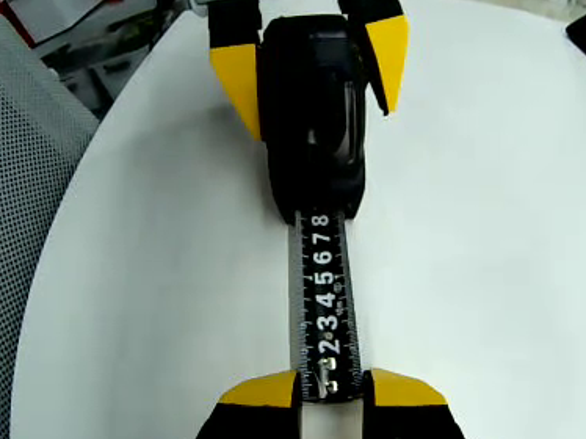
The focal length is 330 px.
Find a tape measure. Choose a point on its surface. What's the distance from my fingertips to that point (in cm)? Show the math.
Where the fingertips would meet: pixel (342, 359), depth ~ 12.5 cm
Tape measure: pixel (331, 372), depth ~ 11.5 cm
Ahead = object depth - fingertip depth = 11.5 - 12.5 = -1.0 cm
Right of the fingertips ~ -0.5 cm
Down from the fingertips ~ 0.1 cm
Total distance = sqrt(ahead**2 + right**2 + down**2) = sqrt((-1.0)**2 + (-0.5)**2 + 0.1**2) = 1.1 cm
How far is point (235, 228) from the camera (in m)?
0.18
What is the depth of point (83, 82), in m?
1.17
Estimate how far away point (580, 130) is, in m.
0.23
